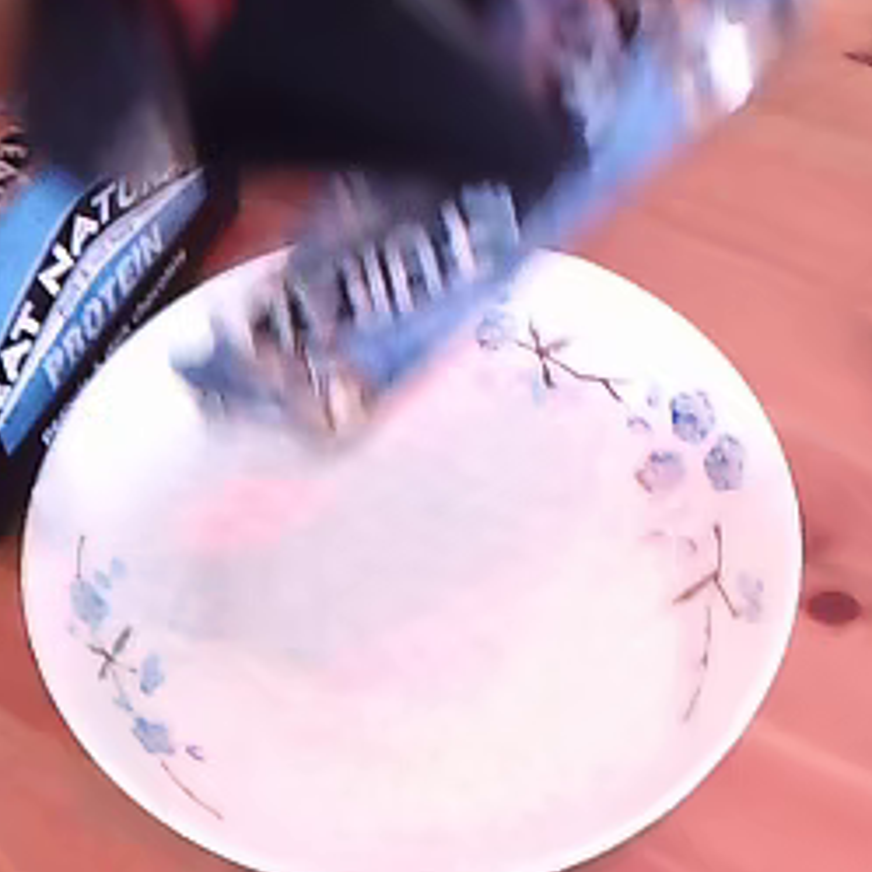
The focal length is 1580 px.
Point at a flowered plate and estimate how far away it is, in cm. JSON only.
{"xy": [457, 646], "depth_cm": 40.9}
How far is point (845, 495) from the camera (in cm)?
43.6
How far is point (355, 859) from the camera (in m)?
0.367
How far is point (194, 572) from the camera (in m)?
0.421
